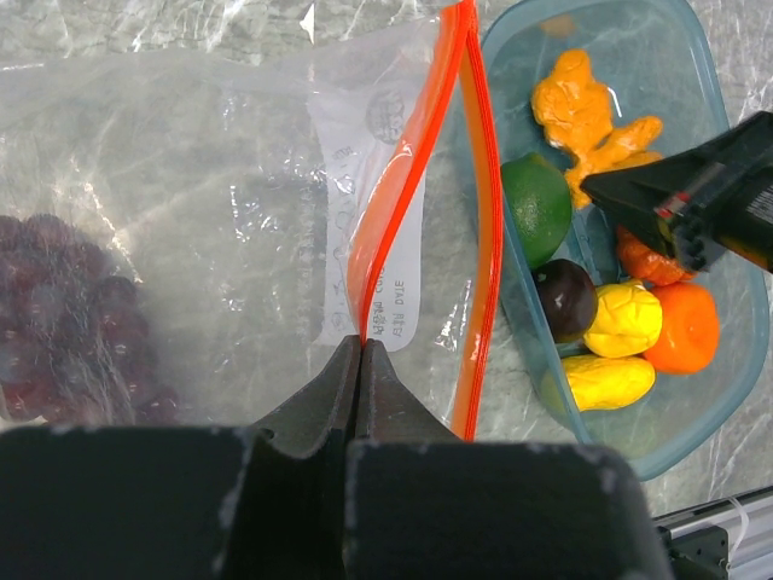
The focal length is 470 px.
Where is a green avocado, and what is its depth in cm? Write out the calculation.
Position in the image: (538, 206)
Opposite edges: (524, 155), (557, 249)
Size in the image = sqrt((557 - 524)^2 + (249 - 155)^2) = 100 px
True size: about 7.4 cm
Distance from the camera = focal length * true size / size in the image = 470 * 7.4 / 100 = 34.8 cm
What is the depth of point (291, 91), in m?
0.322
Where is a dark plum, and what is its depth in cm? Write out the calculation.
Position in the image: (564, 296)
Opposite edges: (556, 259), (581, 337)
Size in the image = sqrt((581 - 556)^2 + (337 - 259)^2) = 82 px
True size: about 6.3 cm
Distance from the camera = focal length * true size / size in the image = 470 * 6.3 / 82 = 36.1 cm
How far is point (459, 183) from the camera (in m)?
0.377
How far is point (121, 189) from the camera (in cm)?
28.1
